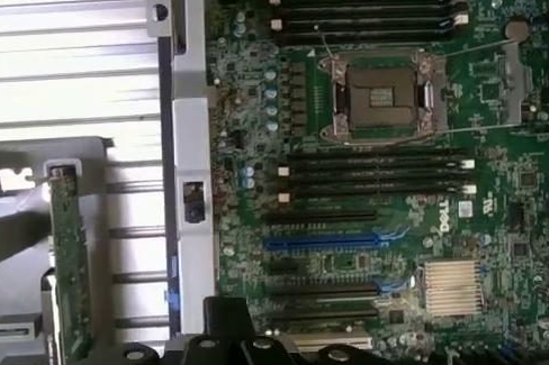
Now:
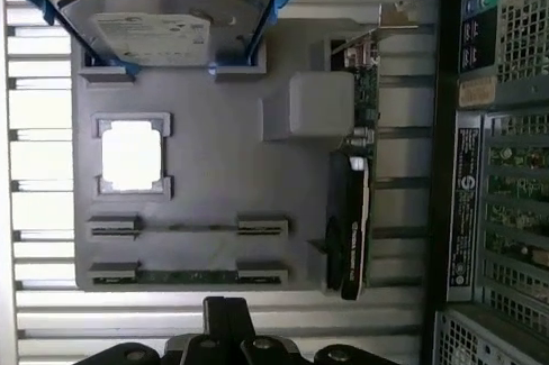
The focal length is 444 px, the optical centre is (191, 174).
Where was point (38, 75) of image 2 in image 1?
out of view
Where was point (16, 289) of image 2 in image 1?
out of view
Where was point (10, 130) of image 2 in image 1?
out of view
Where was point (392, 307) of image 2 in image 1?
out of view
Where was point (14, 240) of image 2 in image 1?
out of view
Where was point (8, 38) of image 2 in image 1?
out of view
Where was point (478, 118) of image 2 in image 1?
hidden
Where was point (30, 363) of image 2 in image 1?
out of view
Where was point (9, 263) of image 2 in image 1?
out of view
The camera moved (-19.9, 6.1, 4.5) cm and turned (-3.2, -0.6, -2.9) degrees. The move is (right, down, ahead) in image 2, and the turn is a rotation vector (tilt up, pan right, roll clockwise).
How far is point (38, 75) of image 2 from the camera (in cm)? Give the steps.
Match in image 1: out of view, so can't triangulate
Estimated depth ≈ 34.1 cm
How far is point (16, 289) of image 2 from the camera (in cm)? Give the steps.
Match in image 1: out of view, so can't triangulate
Estimated depth ≈ 35.4 cm
